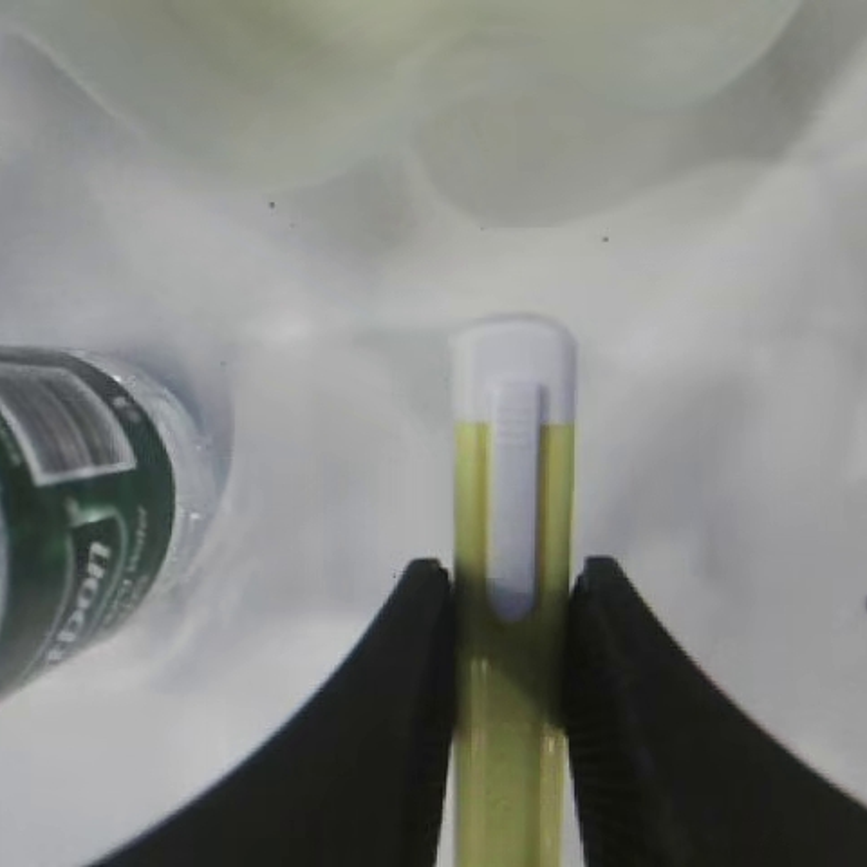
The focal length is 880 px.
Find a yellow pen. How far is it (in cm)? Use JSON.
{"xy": [517, 360], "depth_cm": 11.0}
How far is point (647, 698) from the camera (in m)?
0.083
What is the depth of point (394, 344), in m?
0.193
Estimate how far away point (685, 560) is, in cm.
19.2
